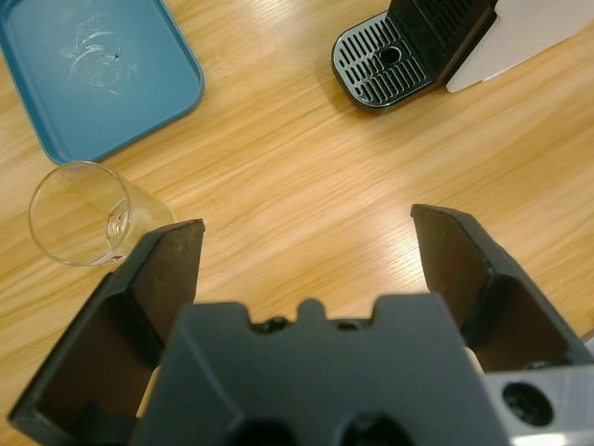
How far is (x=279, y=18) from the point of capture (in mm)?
307

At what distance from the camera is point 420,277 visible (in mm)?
268

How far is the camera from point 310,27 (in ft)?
1.003

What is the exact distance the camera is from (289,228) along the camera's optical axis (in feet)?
0.903

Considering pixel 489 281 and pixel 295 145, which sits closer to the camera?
pixel 489 281

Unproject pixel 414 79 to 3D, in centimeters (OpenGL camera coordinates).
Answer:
(10.8, 13.2, -26.9)

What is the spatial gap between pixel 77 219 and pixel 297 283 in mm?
211

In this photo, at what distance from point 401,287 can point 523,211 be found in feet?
0.469

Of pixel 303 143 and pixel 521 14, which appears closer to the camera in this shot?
pixel 521 14

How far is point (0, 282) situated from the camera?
27.0cm

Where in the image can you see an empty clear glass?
[81, 216]

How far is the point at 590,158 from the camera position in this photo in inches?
11.15

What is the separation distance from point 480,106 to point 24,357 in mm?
507

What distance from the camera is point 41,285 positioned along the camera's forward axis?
0.882ft

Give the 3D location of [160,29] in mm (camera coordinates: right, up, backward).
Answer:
(-139, 197, -305)

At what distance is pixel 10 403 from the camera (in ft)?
0.824

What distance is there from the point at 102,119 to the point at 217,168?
0.125 meters

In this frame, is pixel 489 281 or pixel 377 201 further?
pixel 377 201
